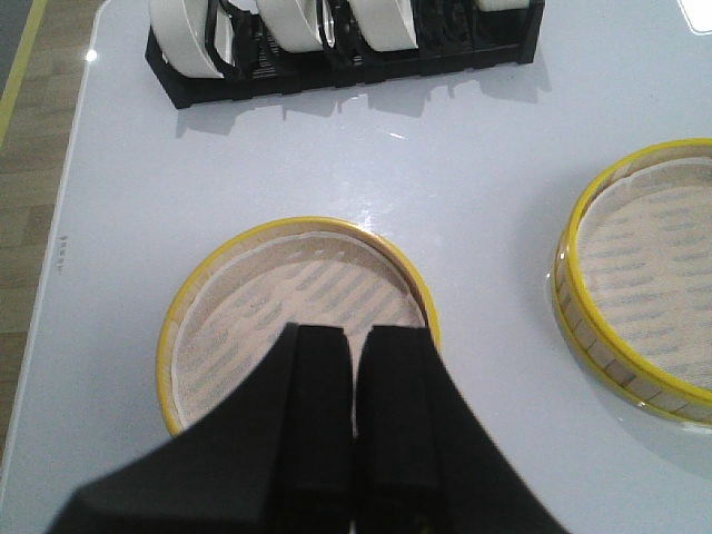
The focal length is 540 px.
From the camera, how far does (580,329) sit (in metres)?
0.420

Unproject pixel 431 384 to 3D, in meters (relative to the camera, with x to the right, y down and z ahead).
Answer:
(0.013, 0.025, 0.095)

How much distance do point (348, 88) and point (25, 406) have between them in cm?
44.3

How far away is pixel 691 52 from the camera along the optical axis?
1.865 ft

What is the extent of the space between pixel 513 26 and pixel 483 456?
57.5 cm

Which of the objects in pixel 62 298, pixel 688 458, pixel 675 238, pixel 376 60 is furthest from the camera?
pixel 376 60

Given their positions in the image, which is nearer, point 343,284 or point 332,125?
point 343,284

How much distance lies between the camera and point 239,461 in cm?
7.1

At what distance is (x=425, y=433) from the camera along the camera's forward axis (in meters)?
0.082

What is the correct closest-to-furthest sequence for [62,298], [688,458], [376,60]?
[688,458], [62,298], [376,60]

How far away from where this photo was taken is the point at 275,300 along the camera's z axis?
1.604ft

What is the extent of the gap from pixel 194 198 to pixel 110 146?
13.0cm

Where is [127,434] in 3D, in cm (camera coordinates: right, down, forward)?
(-19.5, 16.3, 46.7)

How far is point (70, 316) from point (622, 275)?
1.619ft

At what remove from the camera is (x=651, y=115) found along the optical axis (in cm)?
54.0

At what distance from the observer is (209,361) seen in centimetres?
46.8

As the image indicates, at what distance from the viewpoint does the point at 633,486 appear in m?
0.396

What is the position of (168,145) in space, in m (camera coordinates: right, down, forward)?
(-0.208, -0.107, 0.604)

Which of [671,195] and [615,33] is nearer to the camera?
[671,195]

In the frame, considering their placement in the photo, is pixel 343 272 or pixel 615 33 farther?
pixel 615 33

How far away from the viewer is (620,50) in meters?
0.583

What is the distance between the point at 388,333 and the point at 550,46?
0.576 metres

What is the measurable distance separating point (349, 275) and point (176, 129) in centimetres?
28.0
